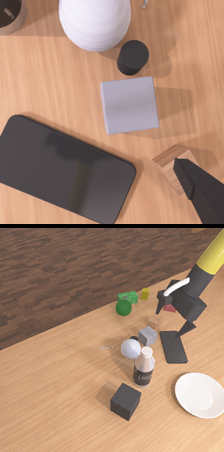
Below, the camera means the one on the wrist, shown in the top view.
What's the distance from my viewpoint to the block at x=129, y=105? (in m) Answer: Approximately 0.152 m.
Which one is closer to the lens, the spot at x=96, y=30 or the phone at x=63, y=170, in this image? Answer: The spot at x=96, y=30.
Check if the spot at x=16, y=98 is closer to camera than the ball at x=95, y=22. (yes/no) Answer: No.
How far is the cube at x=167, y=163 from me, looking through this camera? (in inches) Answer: Approximately 6.7 in.
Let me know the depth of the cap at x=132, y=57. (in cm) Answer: Approximately 17.2 cm.
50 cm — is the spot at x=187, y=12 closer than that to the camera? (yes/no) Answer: Yes.
